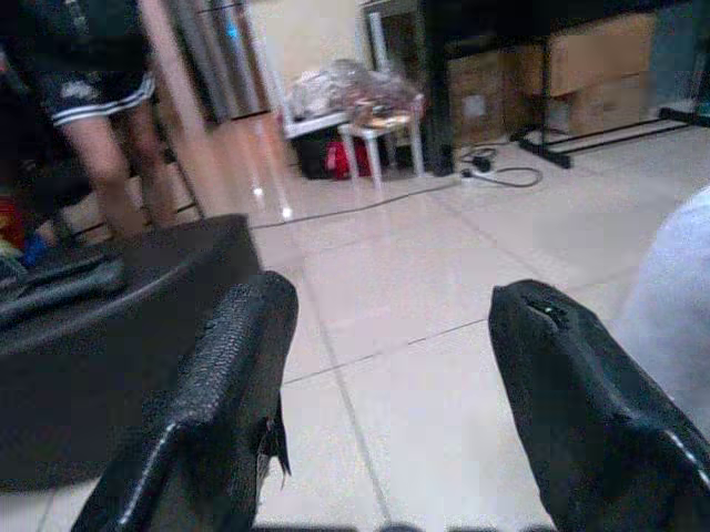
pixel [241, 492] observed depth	6.7 cm
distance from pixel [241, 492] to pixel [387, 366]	93.8 cm
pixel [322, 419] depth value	89.4 cm
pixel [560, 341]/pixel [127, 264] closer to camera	pixel [560, 341]
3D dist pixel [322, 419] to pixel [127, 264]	49.2 cm
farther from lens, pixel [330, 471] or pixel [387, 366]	pixel [387, 366]
